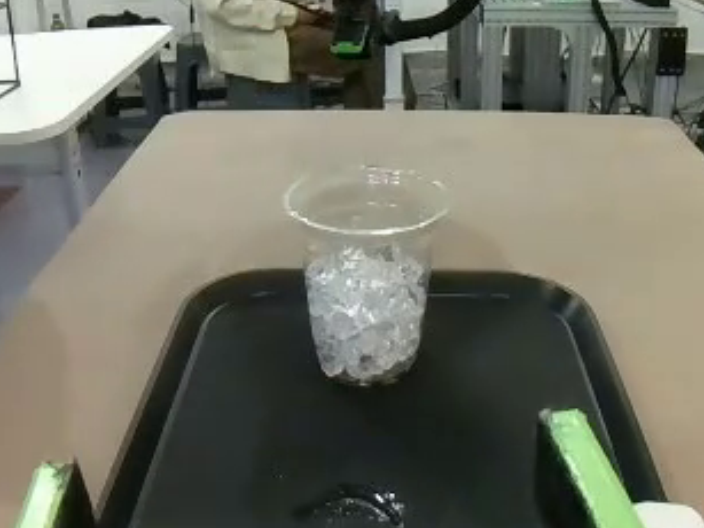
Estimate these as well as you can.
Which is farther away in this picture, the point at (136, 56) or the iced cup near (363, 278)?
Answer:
The point at (136, 56)
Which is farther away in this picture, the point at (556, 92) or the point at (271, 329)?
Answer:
The point at (556, 92)
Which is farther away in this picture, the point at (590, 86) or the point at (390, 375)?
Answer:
The point at (590, 86)
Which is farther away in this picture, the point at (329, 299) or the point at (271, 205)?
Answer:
The point at (271, 205)
